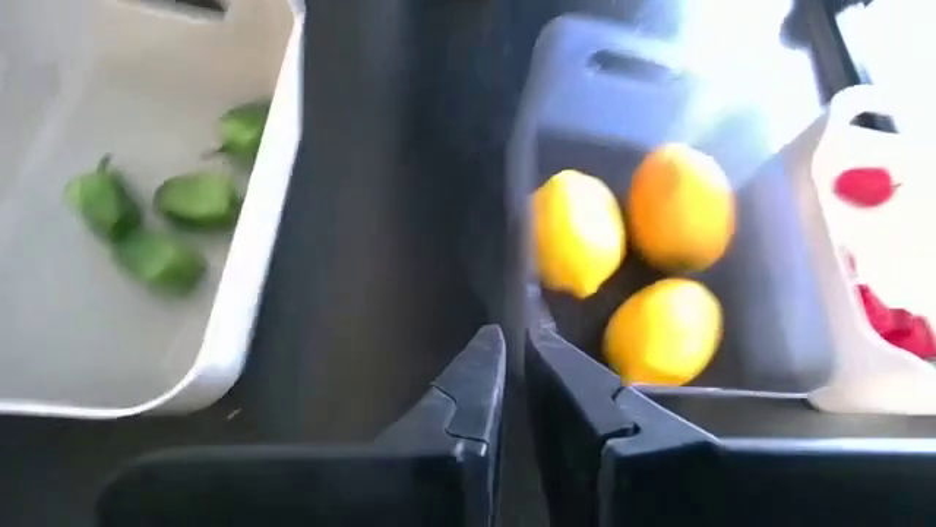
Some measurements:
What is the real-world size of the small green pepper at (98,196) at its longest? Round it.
About 3 centimeters

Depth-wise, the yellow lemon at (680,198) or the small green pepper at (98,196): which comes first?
The small green pepper

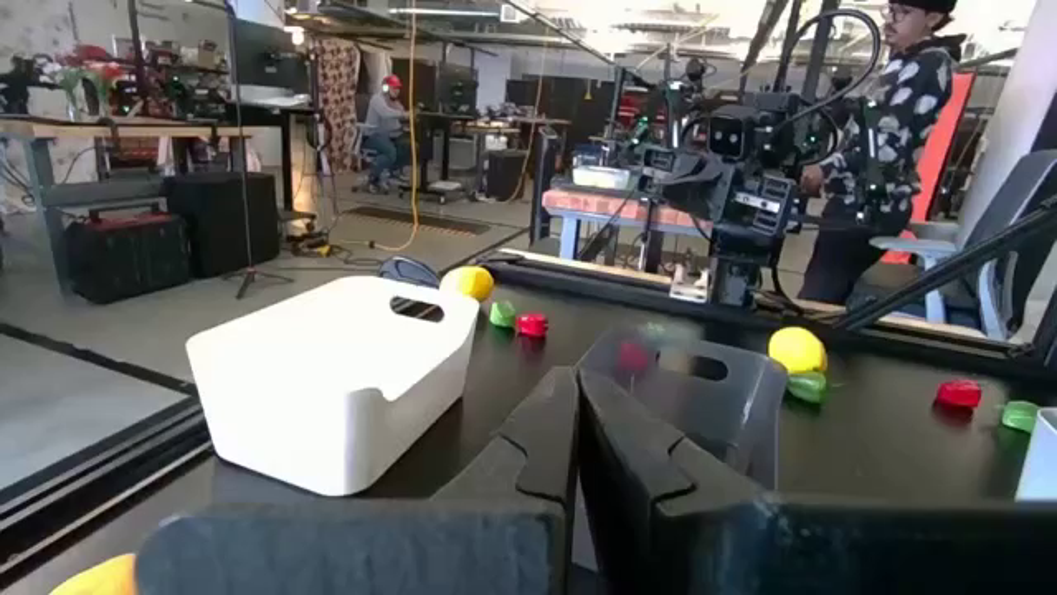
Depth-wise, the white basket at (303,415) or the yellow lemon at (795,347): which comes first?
The white basket

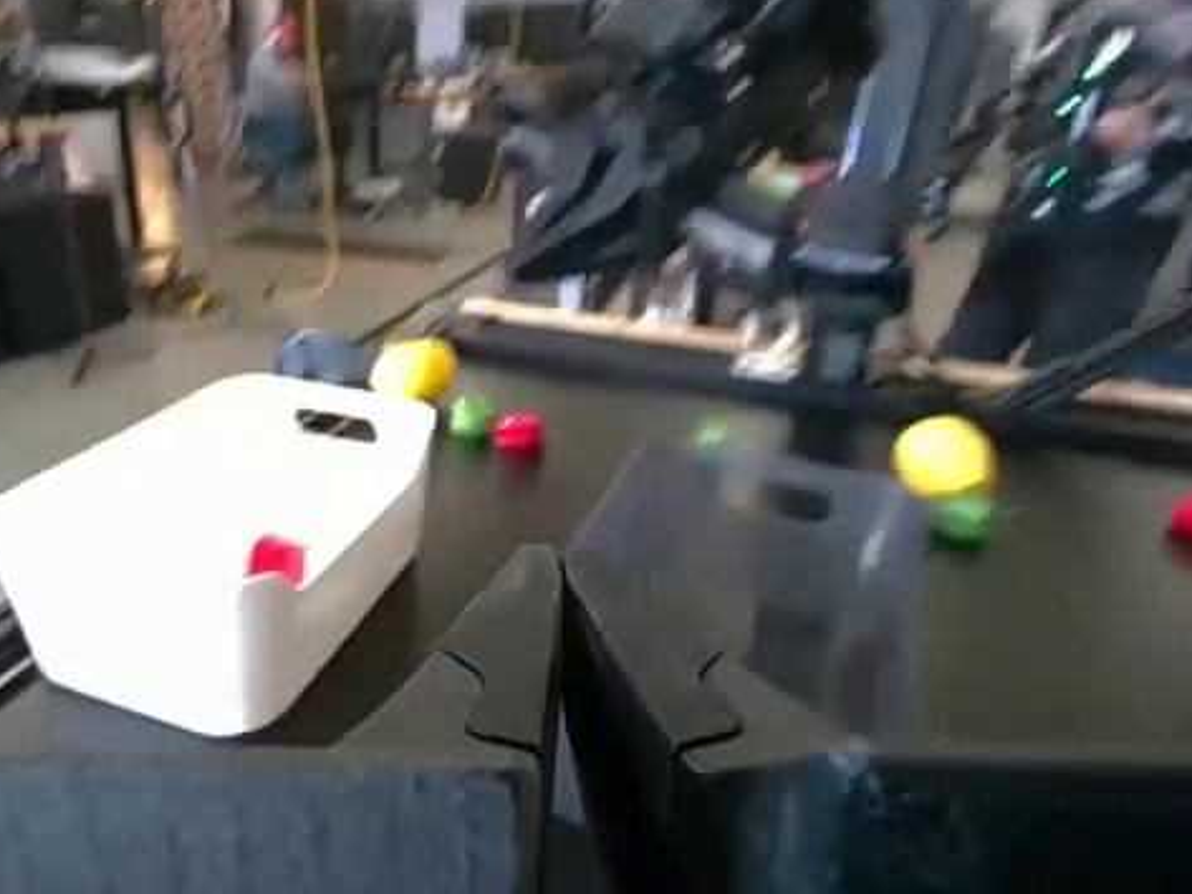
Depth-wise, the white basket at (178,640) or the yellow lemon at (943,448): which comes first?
The white basket

